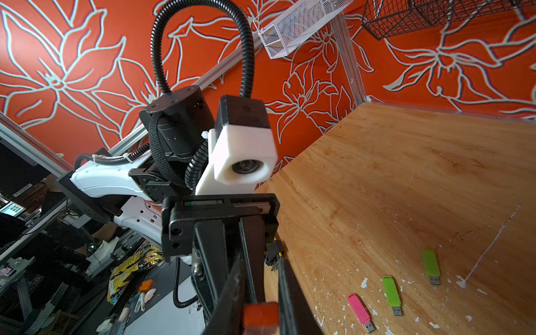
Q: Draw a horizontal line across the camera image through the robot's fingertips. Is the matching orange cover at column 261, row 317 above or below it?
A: below
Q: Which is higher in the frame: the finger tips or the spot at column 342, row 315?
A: the finger tips
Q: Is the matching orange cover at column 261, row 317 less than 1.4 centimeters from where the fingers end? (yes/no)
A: no
